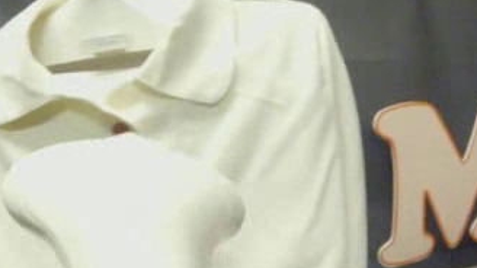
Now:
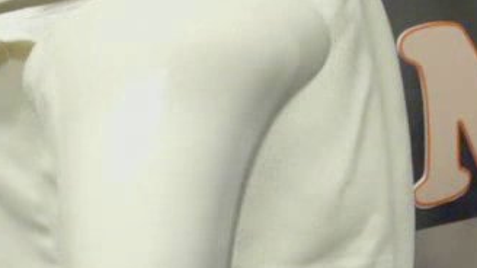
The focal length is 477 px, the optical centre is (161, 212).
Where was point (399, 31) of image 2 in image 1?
[371, 112]
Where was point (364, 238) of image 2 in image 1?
[323, 267]
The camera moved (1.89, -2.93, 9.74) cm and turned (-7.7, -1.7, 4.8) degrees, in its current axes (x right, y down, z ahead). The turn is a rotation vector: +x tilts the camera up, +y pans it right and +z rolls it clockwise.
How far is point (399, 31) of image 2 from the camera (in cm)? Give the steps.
In image 1: (371, 112)
Lens distortion: too large to triangulate
Estimated depth ≈ 57.5 cm
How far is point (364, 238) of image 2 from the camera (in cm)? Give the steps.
In image 1: (323, 267)
Lens distortion: too large to triangulate
Estimated depth ≈ 28.8 cm
